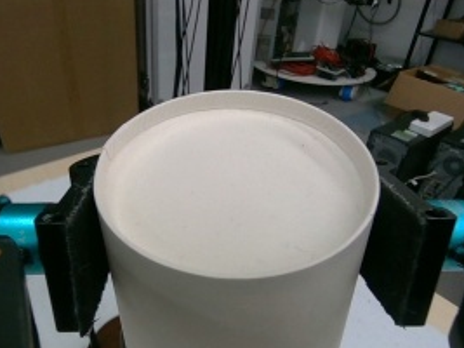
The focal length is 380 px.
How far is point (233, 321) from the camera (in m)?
0.069
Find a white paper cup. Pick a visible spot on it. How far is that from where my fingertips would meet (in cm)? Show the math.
Where the fingertips would meet: pixel (227, 221), depth ≈ 11.2 cm
White paper cup: pixel (237, 183), depth ≈ 8.4 cm
Forward = object depth − fingertip depth = 8.4 − 11.2 = -2.8 cm
Right of the fingertips ≈ 0.0 cm
Down from the fingertips ≈ -1.0 cm
Distance = √(forward² + right² + down²) = √((-2.8)² + 0.0² + (-1.0)²) = 3.0 cm
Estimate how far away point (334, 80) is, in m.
2.800
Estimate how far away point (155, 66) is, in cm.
210.4
